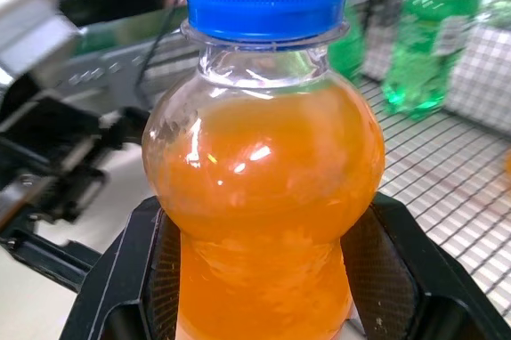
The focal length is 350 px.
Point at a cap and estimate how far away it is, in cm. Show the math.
Location: (232, 6)
Opposite edges: (189, 6), (343, 6)
Apparent span = 343 - 189 = 154 px
Physical span ≈ 2.7 cm
Depth = focal length × physical span / apparent span = 350 × 2.7 / 154 = 6.1 cm
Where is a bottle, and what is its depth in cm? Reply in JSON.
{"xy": [264, 147], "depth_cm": 6.5}
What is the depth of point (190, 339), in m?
0.106
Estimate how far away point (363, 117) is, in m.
0.072
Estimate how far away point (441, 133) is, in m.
0.350
